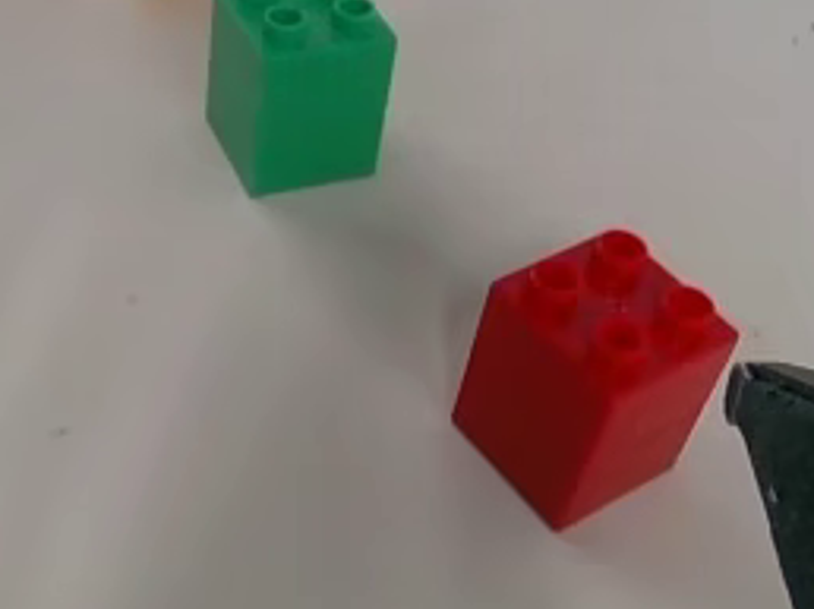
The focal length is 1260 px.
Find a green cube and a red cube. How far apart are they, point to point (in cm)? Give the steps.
Green cube: pixel (298, 77), depth ≈ 26.2 cm
Red cube: pixel (601, 358), depth ≈ 19.9 cm
Difference in the image plane ≈ 7.2 cm
Depth difference = 26.2 − 19.9 = 6.3 cm
Total distance = √(difference in the image plane² + depth difference²) = √(7.2² + 6.3²) = 9.6 cm
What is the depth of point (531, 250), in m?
0.271
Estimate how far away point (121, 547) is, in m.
0.211
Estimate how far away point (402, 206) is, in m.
0.280
